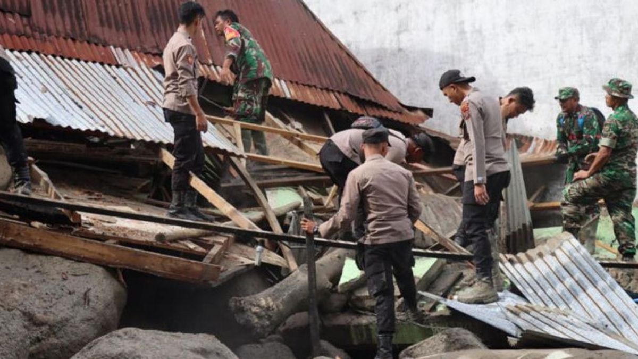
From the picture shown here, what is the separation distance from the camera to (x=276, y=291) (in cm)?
768

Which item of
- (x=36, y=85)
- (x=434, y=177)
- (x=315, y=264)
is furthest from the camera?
(x=434, y=177)

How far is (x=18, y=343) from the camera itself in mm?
6254

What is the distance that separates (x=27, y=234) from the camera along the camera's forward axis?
7098 mm

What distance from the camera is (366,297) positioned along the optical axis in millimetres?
8227

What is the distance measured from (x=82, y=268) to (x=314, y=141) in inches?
187

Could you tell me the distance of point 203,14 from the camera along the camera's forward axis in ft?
27.2

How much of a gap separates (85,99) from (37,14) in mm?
1965

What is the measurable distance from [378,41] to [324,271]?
855 centimetres

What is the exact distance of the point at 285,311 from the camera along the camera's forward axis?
7605mm

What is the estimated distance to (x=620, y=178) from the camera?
31.2 feet

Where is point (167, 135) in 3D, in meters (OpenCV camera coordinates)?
(-1.56, -0.45, 9.75)

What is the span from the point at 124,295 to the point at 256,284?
1420mm

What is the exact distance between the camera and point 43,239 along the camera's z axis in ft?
23.4

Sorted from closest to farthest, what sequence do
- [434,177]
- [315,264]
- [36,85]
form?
1. [315,264]
2. [36,85]
3. [434,177]

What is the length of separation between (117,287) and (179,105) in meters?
1.71

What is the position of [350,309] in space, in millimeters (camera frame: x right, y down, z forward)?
(272, 1136, 8312)

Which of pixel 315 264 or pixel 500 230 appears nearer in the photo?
pixel 315 264

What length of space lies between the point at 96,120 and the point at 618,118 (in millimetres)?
5209

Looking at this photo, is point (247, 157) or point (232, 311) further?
point (247, 157)

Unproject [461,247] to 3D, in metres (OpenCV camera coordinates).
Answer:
(1.27, 0.61, 8.48)

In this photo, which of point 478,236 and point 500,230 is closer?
point 478,236

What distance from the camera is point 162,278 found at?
777 centimetres
